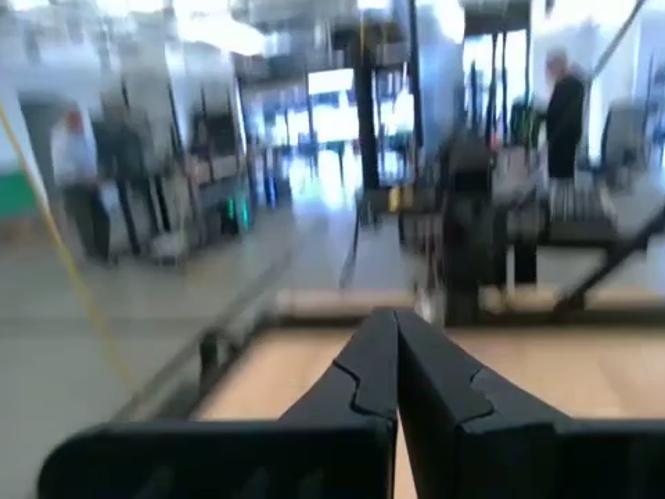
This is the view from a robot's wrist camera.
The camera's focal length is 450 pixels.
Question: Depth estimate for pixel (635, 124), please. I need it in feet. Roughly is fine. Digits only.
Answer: 12

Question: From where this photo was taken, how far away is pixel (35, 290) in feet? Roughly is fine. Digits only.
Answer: 14

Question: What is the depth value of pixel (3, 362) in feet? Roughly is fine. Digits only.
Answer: 9

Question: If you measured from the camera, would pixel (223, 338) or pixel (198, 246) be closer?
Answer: pixel (223, 338)

